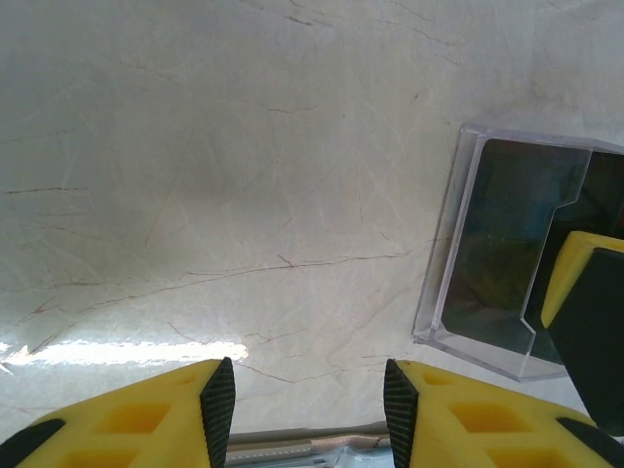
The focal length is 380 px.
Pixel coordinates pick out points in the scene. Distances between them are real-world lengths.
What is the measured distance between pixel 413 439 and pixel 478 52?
0.156m

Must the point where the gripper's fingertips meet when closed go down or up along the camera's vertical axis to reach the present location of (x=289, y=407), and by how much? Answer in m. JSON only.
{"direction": "down", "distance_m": 0.036}

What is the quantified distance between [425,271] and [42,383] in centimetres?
15.2

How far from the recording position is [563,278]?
132 mm

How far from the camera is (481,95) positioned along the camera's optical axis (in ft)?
0.556

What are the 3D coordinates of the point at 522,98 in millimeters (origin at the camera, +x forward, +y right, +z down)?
(186, 106, -67)

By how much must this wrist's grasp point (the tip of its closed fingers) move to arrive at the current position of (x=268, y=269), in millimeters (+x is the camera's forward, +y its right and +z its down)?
(42, -14, -23)

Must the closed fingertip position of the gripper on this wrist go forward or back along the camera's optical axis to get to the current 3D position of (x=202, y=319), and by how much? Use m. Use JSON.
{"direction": "forward", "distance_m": 0.033}

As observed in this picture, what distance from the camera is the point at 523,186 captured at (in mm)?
160

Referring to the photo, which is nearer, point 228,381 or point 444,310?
point 228,381

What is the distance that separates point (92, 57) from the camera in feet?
0.300

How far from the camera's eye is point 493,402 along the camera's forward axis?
2.69 inches

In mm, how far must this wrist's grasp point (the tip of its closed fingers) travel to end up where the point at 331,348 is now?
70

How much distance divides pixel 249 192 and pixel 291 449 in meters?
0.109

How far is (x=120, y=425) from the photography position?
0.067 m

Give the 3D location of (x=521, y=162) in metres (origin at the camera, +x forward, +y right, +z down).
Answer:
(0.162, 0.092, -0.031)

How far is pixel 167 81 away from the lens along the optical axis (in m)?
0.101

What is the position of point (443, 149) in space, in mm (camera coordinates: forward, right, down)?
(166, 59, -37)

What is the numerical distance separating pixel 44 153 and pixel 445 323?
18.1 cm

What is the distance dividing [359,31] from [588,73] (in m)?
0.165

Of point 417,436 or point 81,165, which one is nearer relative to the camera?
point 417,436

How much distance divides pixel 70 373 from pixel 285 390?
78mm

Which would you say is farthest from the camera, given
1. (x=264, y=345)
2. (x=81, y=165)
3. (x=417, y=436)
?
(x=264, y=345)

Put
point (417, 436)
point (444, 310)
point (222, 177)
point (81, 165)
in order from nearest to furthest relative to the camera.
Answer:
1. point (417, 436)
2. point (81, 165)
3. point (222, 177)
4. point (444, 310)

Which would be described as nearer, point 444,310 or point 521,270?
point 521,270

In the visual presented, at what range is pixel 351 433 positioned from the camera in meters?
0.183

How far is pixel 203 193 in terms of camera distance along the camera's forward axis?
11.5 cm
